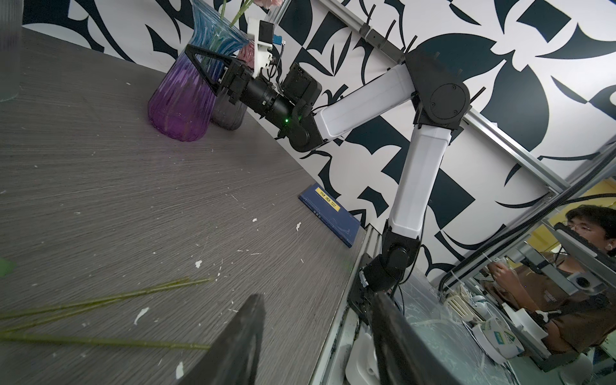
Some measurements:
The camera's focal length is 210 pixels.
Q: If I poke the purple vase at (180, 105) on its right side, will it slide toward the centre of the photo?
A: no
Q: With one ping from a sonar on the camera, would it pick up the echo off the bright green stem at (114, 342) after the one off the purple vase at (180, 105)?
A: no
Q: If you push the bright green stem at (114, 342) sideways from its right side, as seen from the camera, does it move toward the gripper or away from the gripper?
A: away from the gripper
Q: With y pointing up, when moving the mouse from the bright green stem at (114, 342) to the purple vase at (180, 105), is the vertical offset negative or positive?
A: positive
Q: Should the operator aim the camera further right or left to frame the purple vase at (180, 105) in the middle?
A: left
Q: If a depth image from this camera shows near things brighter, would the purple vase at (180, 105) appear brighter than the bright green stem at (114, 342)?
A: no
